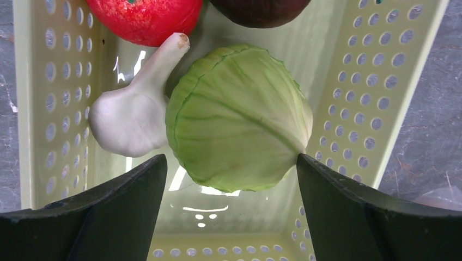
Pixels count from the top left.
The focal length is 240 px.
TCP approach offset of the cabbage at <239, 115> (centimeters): 0.6
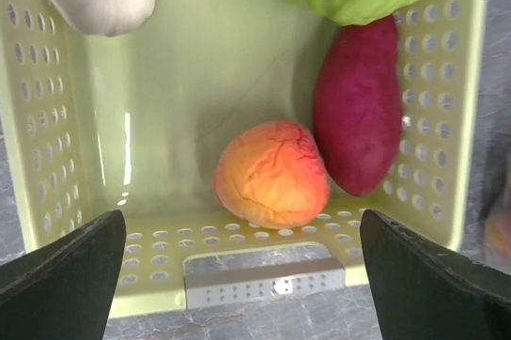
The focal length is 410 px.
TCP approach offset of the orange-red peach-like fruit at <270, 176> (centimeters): 4.8
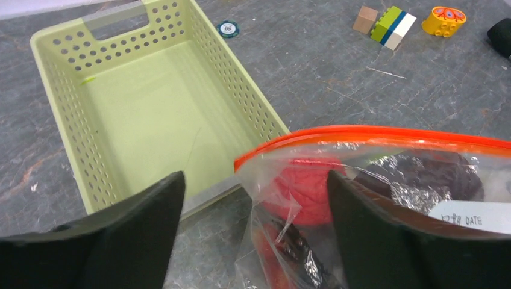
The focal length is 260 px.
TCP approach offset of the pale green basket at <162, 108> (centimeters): 20.1
